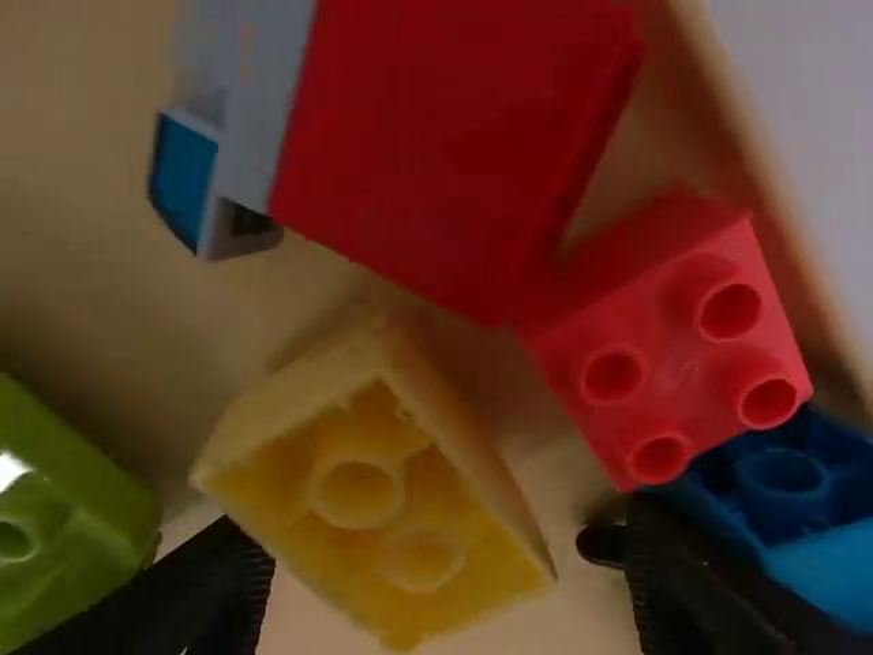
To get the red block seen at (669, 341) straight ahead of the gripper, up or down in its camera view? Use a full sentence.
Aiming the end effector at the red block seen at (669, 341) requires, in the camera image, a move up.
In image space from the wrist cam, does the gripper go up or down toward the green block seen at (55, 517)? Use a full sentence.
In the wrist camera frame, the gripper points at the green block seen at (55, 517) by going up.
What's the sideways correction so the jaws line up with the green block seen at (55, 517)? Use a full sentence.
Laterally, the green block seen at (55, 517) lies away from the gripper tips by 61 millimeters to the left.
How far sideways must you move the gripper to be aligned with the red block seen at (669, 341)? Use a full sentence.
The horizontal offset in the image from the tool tip to the red block seen at (669, 341) is 30 millimeters to the right.
How much distance separates the camera from the red block seen at (669, 341)? Use a full sentence.
The camera sees the red block seen at (669, 341) at a depth of 72 millimeters.
